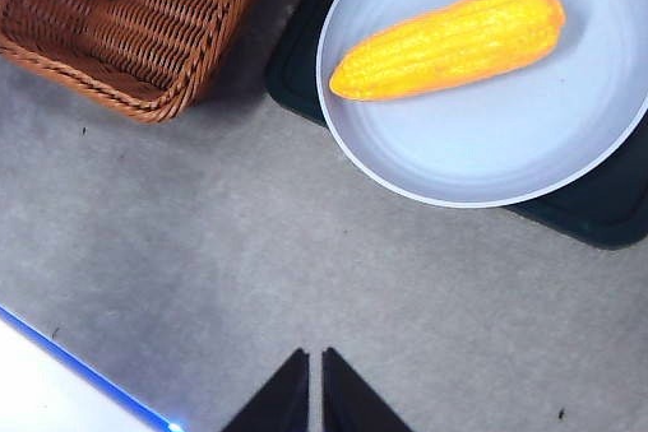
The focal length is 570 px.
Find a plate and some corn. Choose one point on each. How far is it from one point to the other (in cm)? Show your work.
Plate: at (501, 140), depth ≈ 34.9 cm
Corn: at (476, 38), depth ≈ 32.3 cm
Difference across the image ≈ 5.8 cm
Depth difference = 34.9 - 32.3 = 2.6 cm
Total distance = sqrt(difference across the image^2 + depth difference^2) = sqrt(5.8^2 + 2.6^2) = 6.4 cm
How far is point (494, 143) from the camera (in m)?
0.35
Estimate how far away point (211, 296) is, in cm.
39.6
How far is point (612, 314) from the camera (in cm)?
31.9
